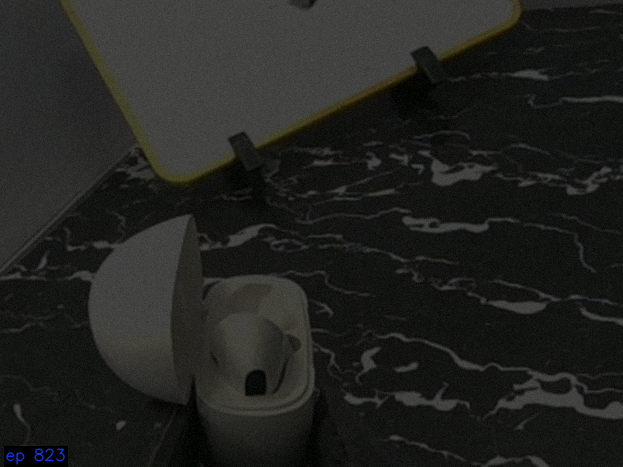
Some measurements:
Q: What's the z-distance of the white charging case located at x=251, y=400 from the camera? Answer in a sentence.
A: That's 11.6 cm.
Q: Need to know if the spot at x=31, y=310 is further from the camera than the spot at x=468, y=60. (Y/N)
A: N
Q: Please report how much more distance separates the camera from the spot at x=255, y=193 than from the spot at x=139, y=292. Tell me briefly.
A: Estimated 40.3 cm.
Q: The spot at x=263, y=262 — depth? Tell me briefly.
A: About 45.2 cm.
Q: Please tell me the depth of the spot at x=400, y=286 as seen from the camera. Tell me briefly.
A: 40.0 cm.
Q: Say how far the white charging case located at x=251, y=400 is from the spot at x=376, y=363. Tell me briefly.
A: Straight line: 24.9 cm.
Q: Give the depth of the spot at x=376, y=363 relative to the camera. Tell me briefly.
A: Somewhere near 35.8 cm.
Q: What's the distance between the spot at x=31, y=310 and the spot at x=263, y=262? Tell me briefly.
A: About 16.3 cm apart.
